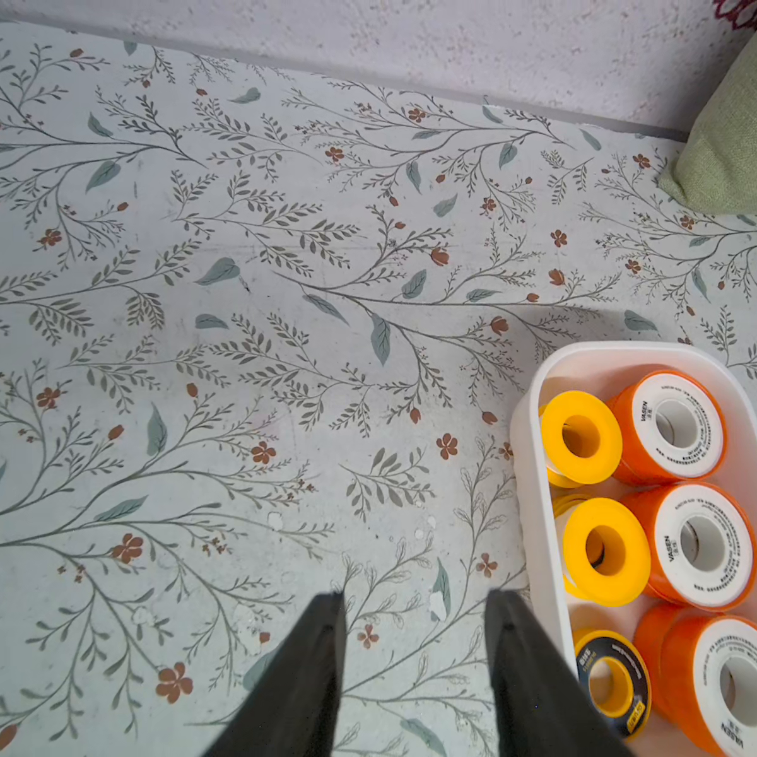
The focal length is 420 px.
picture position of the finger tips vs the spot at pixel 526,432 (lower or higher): lower
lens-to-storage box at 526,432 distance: 26.6 cm
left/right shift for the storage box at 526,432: 6.2 cm right
